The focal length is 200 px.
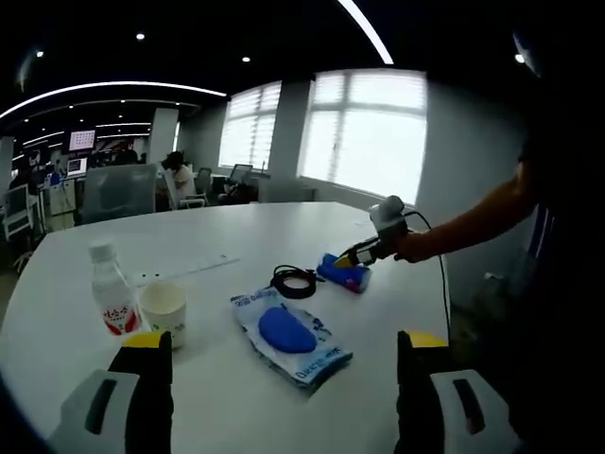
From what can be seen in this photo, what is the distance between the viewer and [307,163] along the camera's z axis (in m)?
2.655

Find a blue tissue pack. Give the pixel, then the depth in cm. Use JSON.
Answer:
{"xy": [346, 275], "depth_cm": 45.6}

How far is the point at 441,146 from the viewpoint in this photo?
4.713 feet

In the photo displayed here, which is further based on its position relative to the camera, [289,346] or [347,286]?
[347,286]

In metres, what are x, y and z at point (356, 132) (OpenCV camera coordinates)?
(0.735, -1.248, 2.078)

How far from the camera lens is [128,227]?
23.36 inches

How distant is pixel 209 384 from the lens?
0.191 meters

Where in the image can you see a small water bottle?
(112, 293)

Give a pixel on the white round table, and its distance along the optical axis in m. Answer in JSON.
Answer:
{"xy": [237, 232], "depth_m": 0.685}

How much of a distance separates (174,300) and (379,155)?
229.7cm

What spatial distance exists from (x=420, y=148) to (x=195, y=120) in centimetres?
563.2

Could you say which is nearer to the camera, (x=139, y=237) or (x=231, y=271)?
(x=231, y=271)

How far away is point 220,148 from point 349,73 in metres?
3.167

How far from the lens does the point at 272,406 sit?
7.07 inches

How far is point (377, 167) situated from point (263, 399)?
2301mm

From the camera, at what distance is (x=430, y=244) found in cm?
32.1

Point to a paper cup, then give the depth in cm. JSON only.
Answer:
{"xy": [162, 309], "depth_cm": 21.5}

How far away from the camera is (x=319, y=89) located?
2221 millimetres

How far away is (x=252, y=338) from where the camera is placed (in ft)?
0.902

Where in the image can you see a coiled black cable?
(293, 281)

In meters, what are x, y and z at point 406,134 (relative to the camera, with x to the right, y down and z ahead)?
(1.192, -1.095, 1.686)

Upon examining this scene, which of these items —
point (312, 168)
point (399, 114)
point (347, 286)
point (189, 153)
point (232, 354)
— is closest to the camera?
point (232, 354)
